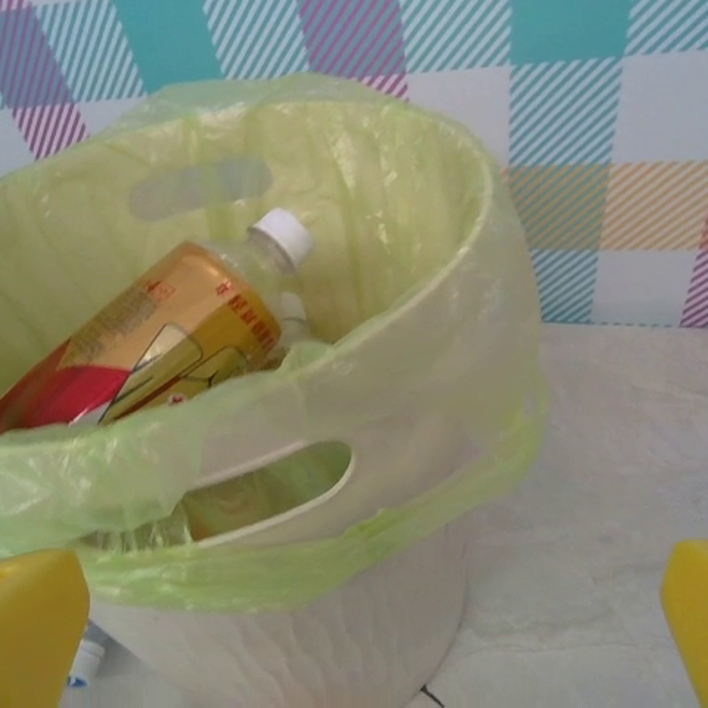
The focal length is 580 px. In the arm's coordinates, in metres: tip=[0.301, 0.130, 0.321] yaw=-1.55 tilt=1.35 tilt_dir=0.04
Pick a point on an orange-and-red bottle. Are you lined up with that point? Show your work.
Orange-and-red bottle: pixel (149, 341)
Where the gripper would land if it went straight down: below the picture
Gap right in the picture ~ -0.101 m
Gap up in the picture ~ 0.148 m
Picture right, in the arm's axes = (cos(yaw), sin(yaw)) = (cos(-1.55), sin(-1.55)) = (0.021, -1.000)
Picture up, in the arm's axes = (-sin(yaw), cos(yaw)) = (1.000, 0.021)
Move = gap right * picture right + gap up * picture up = -0.101 * (0.021, -1.000) + 0.148 * (1.000, 0.021) = (0.146, 0.104) m
Goal = tip + move = (0.301, 0.130) + (0.146, 0.104) = (0.447, 0.234) m
Length of the move = sqrt(0.146**2 + 0.104**2) = 0.179 m
Lined up (within 0.02 m)? 0.179 >= 0.02, so no
